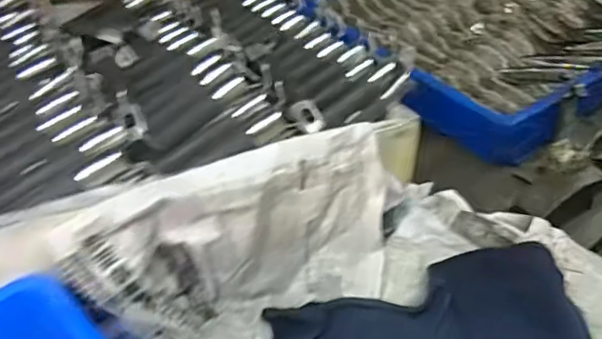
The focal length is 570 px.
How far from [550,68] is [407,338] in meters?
0.575

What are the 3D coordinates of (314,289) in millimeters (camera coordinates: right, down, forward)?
(15, 132, 619)

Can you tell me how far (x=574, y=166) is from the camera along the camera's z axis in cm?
70.5

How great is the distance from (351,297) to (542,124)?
425mm

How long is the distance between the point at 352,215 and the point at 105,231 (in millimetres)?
247

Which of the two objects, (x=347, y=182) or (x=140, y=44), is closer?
(x=347, y=182)

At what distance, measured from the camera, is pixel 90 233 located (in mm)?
491

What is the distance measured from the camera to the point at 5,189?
21.59 inches

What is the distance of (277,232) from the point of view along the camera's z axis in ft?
1.872

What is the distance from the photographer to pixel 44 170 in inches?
21.57

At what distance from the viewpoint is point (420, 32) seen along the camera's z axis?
1100mm

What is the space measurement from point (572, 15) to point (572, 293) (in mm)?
717

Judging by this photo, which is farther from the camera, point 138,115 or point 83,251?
point 138,115

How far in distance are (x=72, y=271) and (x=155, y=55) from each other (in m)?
0.358

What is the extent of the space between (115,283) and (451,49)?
2.586 feet

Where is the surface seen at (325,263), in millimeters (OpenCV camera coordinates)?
(27, 102, 612)

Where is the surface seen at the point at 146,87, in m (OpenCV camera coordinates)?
(-0.184, -0.098, 0.710)

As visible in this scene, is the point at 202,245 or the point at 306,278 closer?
the point at 202,245

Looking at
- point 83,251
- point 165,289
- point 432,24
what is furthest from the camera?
point 432,24

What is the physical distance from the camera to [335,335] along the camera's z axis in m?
0.570

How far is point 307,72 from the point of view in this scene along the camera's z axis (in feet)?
2.441

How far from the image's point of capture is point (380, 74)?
70.2cm

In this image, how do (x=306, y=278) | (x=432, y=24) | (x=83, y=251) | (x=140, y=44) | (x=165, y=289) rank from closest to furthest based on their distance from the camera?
(x=83, y=251), (x=165, y=289), (x=306, y=278), (x=140, y=44), (x=432, y=24)
